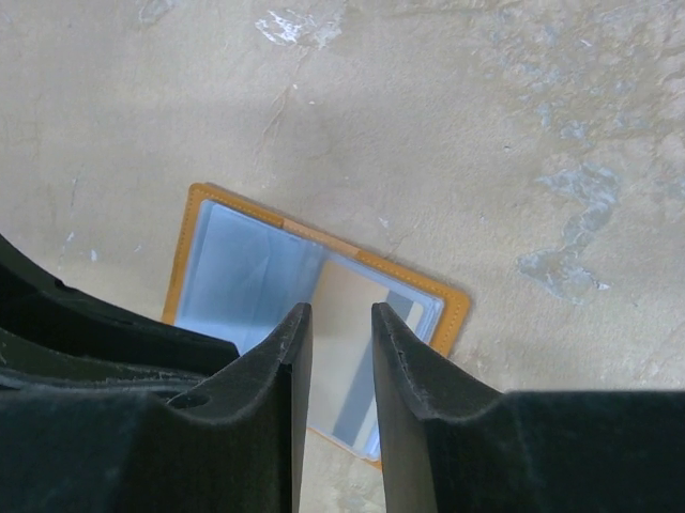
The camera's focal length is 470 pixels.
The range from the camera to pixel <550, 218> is 0.199 m.
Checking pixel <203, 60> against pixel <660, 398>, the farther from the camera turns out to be pixel <203, 60>.
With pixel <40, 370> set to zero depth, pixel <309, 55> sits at 0.087 m.
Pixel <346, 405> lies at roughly 0.247 m from the camera.
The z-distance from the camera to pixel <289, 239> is 0.238 m.
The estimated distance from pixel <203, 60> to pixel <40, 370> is 0.176 m.
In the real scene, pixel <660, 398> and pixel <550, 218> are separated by 0.180 m, point to point.
